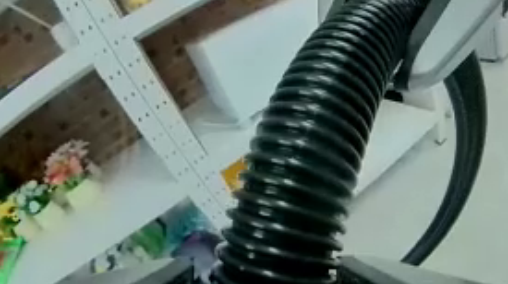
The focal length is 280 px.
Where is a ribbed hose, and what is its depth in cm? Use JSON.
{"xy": [278, 255], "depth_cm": 8.5}
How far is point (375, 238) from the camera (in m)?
0.978
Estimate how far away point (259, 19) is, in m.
0.729
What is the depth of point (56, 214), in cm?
83.7
